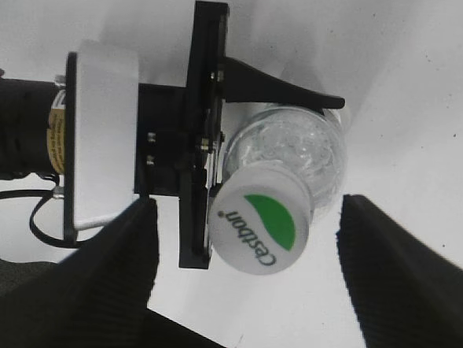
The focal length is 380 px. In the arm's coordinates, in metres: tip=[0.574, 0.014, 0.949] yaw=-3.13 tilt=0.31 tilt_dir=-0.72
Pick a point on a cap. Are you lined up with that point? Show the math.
Cap: at (262, 219)
Going straight down, the gripper lands at: (249, 225)
Offset right in the image ~ 0.006 m
Offset up in the image ~ 0.008 m
Image right, in the arm's axes = (cos(yaw), sin(yaw)) = (cos(-3.13), sin(-3.13)) = (-1.000, -0.012)
Image up, in the arm's axes = (-sin(yaw), cos(yaw)) = (0.012, -1.000)
Move = offset right * image right + offset up * image up = 0.006 * (-1.000, -0.012) + 0.008 * (0.012, -1.000) = (-0.006, -0.008) m
Goal = tip + move = (0.574, 0.014) + (-0.006, -0.008) = (0.568, 0.006) m
Distance to move = sqrt((-0.006)**2 + (-0.008)**2) = 0.010 m
Lined up (within 0.02 m)? 0.010 < 0.02, so yes
